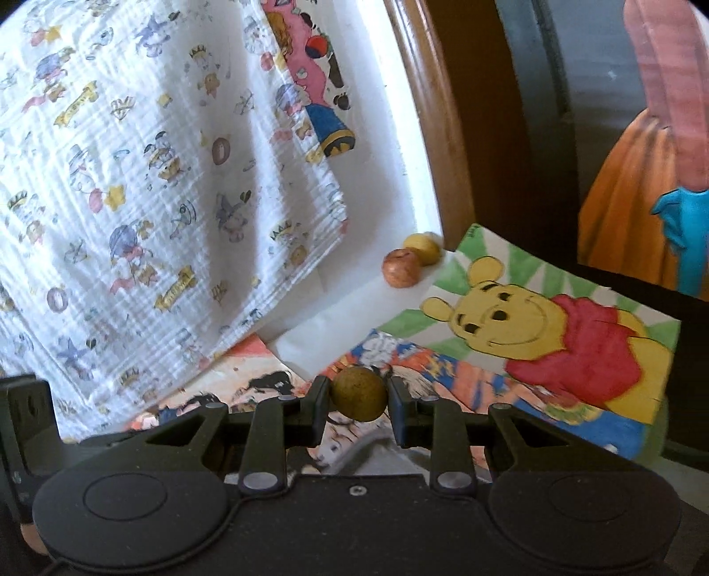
Of the two, the wooden post at (438, 132) and the yellow fruit at (422, 246), which one is farther back?
Answer:
The yellow fruit.
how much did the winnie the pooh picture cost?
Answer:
the photo doesn't show a price, so i can't tell.
Based on this photo, what's the distance between the yellow fruit at (422, 246) and the wooden post at (438, 132)?
Answer:
About 19.9 centimetres.
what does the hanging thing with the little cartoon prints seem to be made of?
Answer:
thin white fabric
I need the actual distance from the spot at (401, 268) to the white printed cloth at (155, 177), not the on-screen one.
Answer:
About 38.6 centimetres.
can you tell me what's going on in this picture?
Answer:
a black gripper holds a small round brownish fruit in front of colorful cartoon pictures, with a printed white cloth hanging on the left and two more round fruits further back.
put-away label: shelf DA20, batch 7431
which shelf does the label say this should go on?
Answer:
shelf DA20
Which one is more in the foreground, the white printed cloth at (155, 177) or the small brown fruit at (359, 394)?
Answer:
The small brown fruit.
